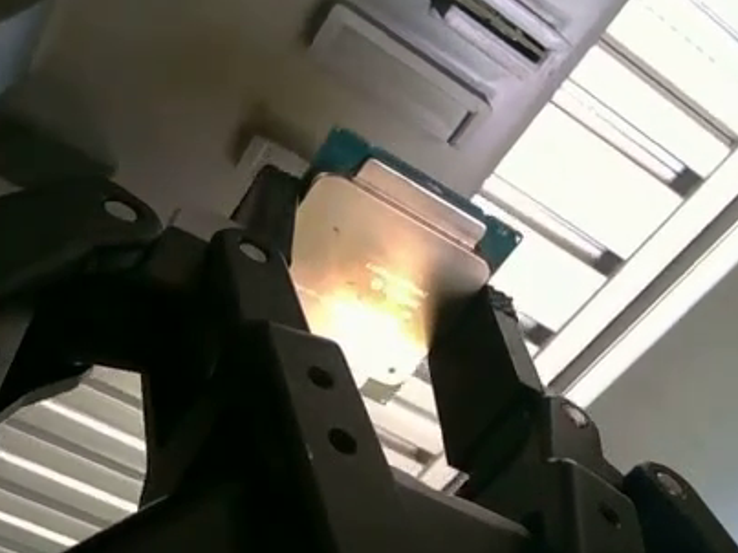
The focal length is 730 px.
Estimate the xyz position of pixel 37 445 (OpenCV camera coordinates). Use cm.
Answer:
(-14.7, 7.5, 31.6)

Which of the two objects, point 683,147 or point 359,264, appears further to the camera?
point 683,147

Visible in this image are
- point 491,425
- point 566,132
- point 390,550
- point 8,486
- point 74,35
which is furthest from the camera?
point 8,486

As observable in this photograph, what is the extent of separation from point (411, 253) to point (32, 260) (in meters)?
0.07

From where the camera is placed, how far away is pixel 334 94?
23.2 centimetres

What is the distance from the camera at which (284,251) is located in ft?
0.40

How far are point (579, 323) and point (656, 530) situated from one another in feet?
0.62

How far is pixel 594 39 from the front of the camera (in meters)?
0.23

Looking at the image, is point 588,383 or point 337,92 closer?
point 337,92

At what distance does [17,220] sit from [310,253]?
5.7cm

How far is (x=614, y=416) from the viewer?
1379 millimetres

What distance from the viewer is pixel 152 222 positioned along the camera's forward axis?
0.364 feet

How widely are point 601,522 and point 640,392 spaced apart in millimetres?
1357

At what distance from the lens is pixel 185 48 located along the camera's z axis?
8.83 inches

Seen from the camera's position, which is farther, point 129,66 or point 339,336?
point 129,66

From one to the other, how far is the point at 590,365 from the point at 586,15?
0.468 ft

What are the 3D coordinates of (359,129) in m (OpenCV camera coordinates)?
(-0.003, -0.048, 0.238)

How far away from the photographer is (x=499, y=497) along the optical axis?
0.354ft

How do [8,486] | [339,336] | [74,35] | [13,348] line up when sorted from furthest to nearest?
1. [8,486]
2. [74,35]
3. [339,336]
4. [13,348]

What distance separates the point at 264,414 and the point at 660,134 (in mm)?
213

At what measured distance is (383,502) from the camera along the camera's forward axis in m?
0.07

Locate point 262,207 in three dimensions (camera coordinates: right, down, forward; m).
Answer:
(-0.019, -0.012, 0.131)

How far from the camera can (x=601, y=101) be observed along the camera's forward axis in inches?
9.61
